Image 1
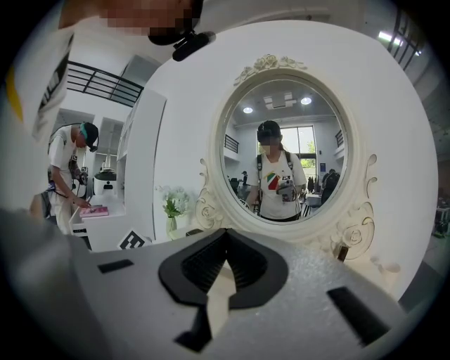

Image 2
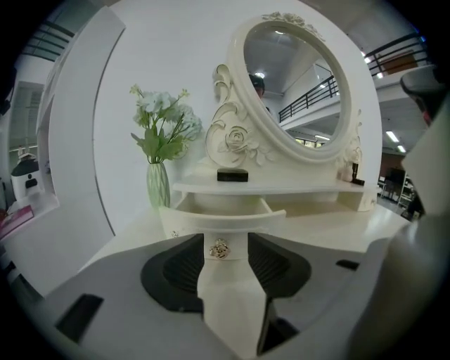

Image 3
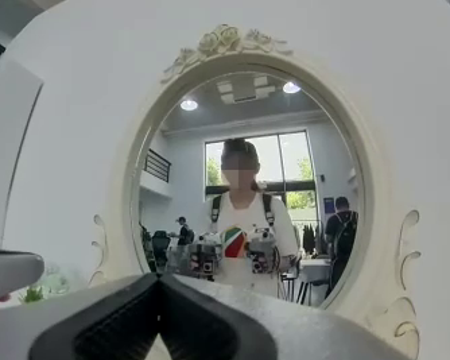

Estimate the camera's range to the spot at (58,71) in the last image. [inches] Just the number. 28.3
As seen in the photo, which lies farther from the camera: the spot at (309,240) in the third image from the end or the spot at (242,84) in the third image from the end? spot at (242,84) in the third image from the end
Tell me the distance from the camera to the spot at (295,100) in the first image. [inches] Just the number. 12.1
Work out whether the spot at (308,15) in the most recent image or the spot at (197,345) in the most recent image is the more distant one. spot at (308,15) in the most recent image
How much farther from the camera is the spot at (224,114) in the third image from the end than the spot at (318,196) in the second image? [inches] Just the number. 3.8
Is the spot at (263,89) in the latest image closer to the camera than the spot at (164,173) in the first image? yes
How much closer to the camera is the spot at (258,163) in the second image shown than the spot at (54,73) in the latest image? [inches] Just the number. 17.0
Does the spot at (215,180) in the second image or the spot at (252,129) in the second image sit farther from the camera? spot at (252,129) in the second image
